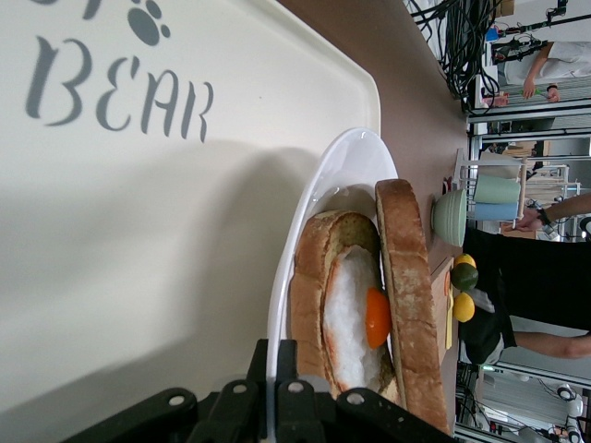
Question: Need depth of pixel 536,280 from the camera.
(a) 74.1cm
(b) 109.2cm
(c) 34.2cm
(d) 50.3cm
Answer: b

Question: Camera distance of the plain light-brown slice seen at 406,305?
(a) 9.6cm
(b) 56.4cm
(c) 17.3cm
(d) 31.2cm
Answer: c

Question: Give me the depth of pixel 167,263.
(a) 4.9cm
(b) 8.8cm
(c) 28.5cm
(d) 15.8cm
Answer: d

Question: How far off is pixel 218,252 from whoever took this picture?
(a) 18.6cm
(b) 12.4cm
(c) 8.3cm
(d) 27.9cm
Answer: a

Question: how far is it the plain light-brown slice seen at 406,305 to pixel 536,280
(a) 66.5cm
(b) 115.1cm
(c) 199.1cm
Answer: b

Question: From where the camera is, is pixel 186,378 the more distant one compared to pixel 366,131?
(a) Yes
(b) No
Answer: b

